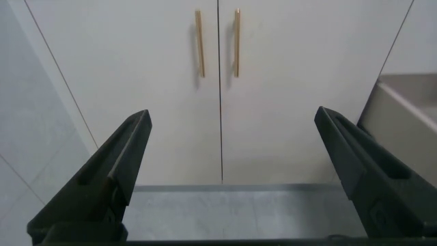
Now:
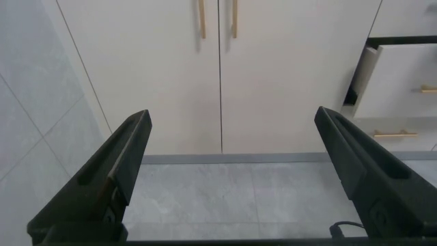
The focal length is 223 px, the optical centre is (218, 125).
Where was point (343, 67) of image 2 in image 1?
[352, 104]
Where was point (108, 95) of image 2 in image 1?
[102, 130]
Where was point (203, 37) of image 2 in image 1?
[203, 76]
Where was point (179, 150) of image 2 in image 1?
[178, 181]
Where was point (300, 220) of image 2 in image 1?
out of view
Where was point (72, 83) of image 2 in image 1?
[62, 120]
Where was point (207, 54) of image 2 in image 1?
[207, 91]
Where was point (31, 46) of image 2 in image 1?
[14, 90]
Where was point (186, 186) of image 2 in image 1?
[185, 218]
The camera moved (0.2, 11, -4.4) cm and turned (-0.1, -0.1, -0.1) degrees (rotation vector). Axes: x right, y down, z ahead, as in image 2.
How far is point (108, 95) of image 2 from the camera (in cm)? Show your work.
Same point in image 1: (102, 130)
Lens distortion: small
With the camera's turn undone = (102, 130) rotated by (0.1, 0.1, 0.1) degrees = (102, 129)
Disparity in y = 129 − 95 = 34 px
Pixels from centre = 129 − 125 = 4 px
Depth = (focal length × move down − pixels from centre × move ahead) / disparity = (223 × 11 − 4 × (-4.4)) / 34 = (2453 − (-17.6)) / 34 = 2470.6 / 34 = 72.7 cm
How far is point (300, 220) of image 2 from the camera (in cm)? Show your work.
Same point in image 1: out of view, so can't triangulate
Depth by eye ≈ 78.6 cm
